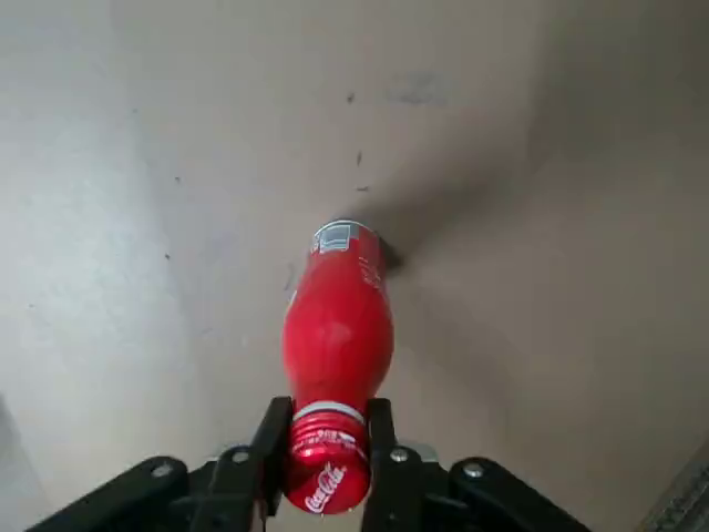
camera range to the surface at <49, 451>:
15 inches
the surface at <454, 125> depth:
10 inches
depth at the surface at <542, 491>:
15 inches
